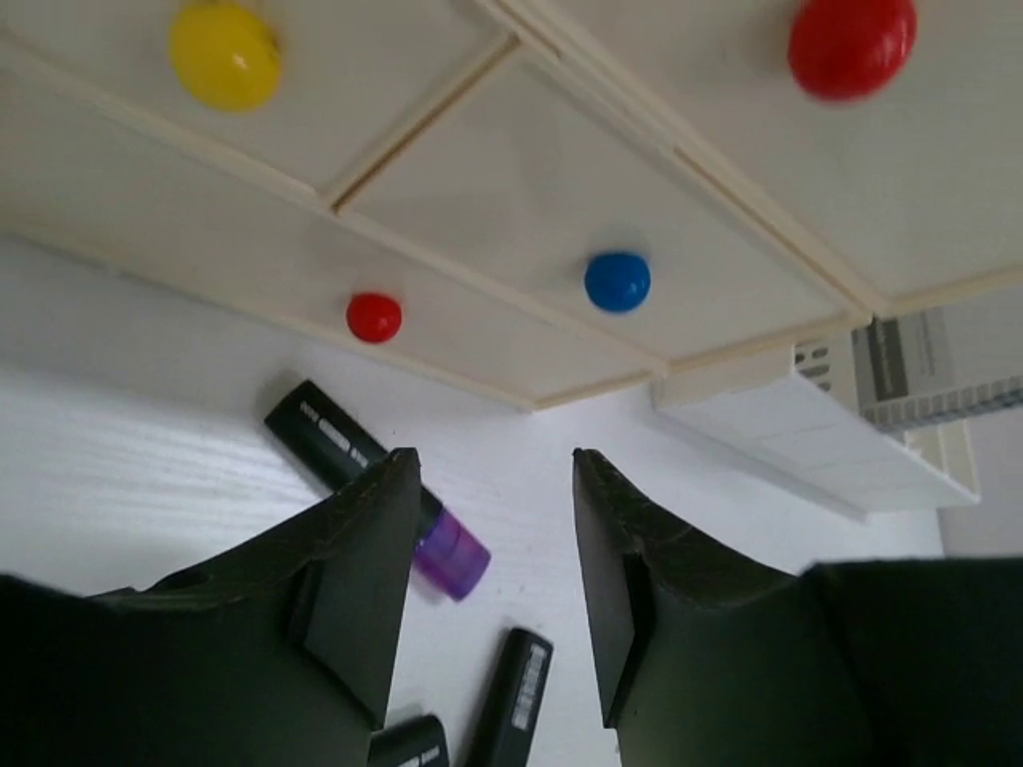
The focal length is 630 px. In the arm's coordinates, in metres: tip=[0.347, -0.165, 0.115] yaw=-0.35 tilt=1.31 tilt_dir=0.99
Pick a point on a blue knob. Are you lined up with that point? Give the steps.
Blue knob: at (616, 280)
Where the gripper would land if lowered straight down: (302, 511)
Error right in the picture ≈ 0.032 m
Error up in the picture ≈ 0.054 m
Picture right, in the arm's axes = (cos(yaw), sin(yaw)) = (cos(-0.35), sin(-0.35)) = (0.939, -0.343)
Picture up, in the arm's axes = (-sin(yaw), cos(yaw)) = (0.343, 0.939)
Move = error right × picture right + error up × picture up = 0.032 × (0.939, -0.343) + 0.054 × (0.343, 0.939) = (0.049, 0.040) m
Target = tip + move = (0.347, -0.165) + (0.049, 0.040) = (0.396, -0.125) m
Length of the move = √(0.049² + 0.040²) = 0.063 m
Lined up (within 0.02 m)? 0.063 ≥ 0.02, so no
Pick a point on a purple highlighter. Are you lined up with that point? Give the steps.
Purple highlighter: at (325, 438)
Where the gripper would land if lowered straight down: (302, 511)
Error right in the picture ≈ 0.000 m
Error up in the picture ≈ 0.024 m
Picture right, in the arm's axes = (cos(yaw), sin(yaw)) = (cos(-0.35), sin(-0.35)) = (0.939, -0.343)
Picture up, in the arm's axes = (-sin(yaw), cos(yaw)) = (0.343, 0.939)
Move = error right × picture right + error up × picture up = 0.000 × (0.939, -0.343) + 0.024 × (0.343, 0.939) = (0.008, 0.023) m
Target = tip + move = (0.347, -0.165) + (0.008, 0.023) = (0.355, -0.142) m
Length of the move = √(0.008² + 0.023²) = 0.024 m
Lined up (within 0.02 m)? 0.024 ≥ 0.02, so no
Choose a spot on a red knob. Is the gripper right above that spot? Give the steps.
Red knob: at (851, 47)
Where the gripper would land if lowered straight down: (302, 511)
Error right in the picture ≈ -0.001 m
Error up in the picture ≈ 0.053 m
Picture right, in the arm's axes = (cos(yaw), sin(yaw)) = (cos(-0.35), sin(-0.35)) = (0.939, -0.343)
Picture up, in the arm's axes = (-sin(yaw), cos(yaw)) = (0.343, 0.939)
Move = error right × picture right + error up × picture up = -0.001 × (0.939, -0.343) + 0.053 × (0.343, 0.939) = (0.017, 0.050) m
Target = tip + move = (0.347, -0.165) + (0.017, 0.050) = (0.364, -0.115) m
Length of the move = √(0.017² + 0.050²) = 0.053 m
Lined up (within 0.02 m)? 0.053 ≥ 0.02, so no
